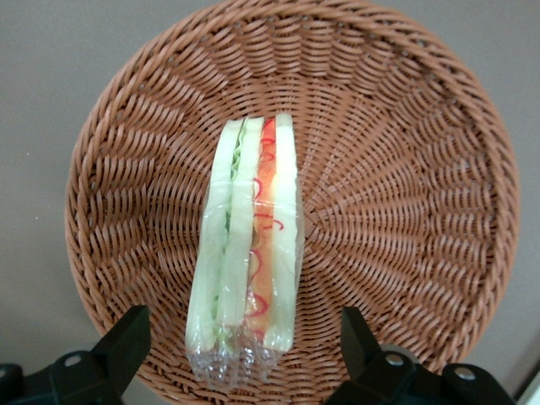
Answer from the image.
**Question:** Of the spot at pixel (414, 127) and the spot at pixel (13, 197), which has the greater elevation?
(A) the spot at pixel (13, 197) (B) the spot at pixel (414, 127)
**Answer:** B

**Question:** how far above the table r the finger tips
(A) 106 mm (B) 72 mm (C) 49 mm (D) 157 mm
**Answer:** A

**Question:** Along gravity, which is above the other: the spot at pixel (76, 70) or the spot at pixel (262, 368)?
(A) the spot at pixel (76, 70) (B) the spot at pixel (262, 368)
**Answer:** B

